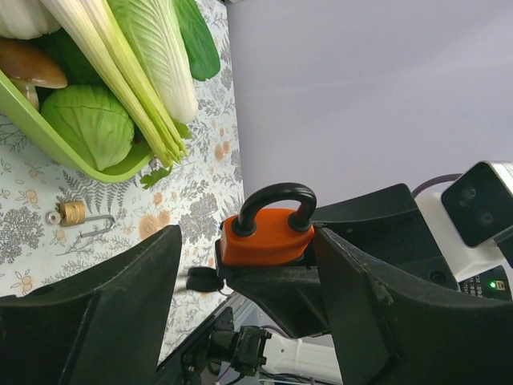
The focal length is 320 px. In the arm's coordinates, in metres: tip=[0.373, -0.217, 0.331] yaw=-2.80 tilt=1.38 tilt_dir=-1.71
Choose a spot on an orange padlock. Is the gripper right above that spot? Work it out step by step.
Orange padlock: at (268, 238)
Where the gripper would land: (247, 233)
Offset right in the image ≈ -0.005 m, ignoring height (the point only appears right of the landing spot because of the viewpoint)
Offset up in the image ≈ -0.003 m
Image right, in the arm's axes = (cos(yaw), sin(yaw)) = (cos(-2.80), sin(-2.80)) = (-0.942, -0.335)
Image up, in the arm's axes = (-sin(yaw), cos(yaw)) = (0.335, -0.942)
Move = offset right * image right + offset up * image up = -0.005 * (-0.942, -0.335) + (-0.003) * (0.335, -0.942) = (0.004, 0.005) m
Target = tip + move = (0.373, -0.217) + (0.004, 0.005) = (0.377, -0.212) m
Distance to move = sqrt(0.004^2 + 0.005^2) = 0.006 m
Lined up (within 0.02 m)? 0.006 < 0.02, so yes
